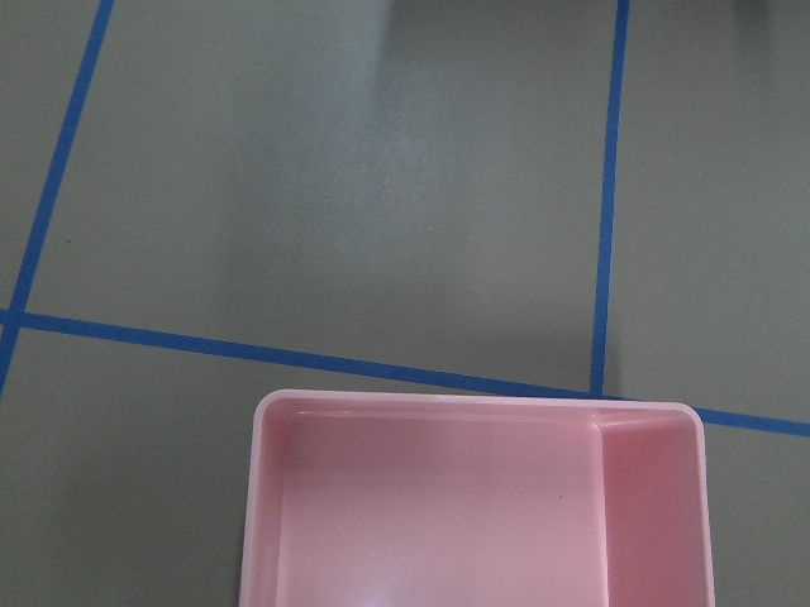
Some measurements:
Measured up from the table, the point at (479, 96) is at 0 inches.
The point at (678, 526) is 3 inches above the table.
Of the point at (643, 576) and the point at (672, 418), the point at (672, 418) is higher.
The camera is 16 inches above the table.
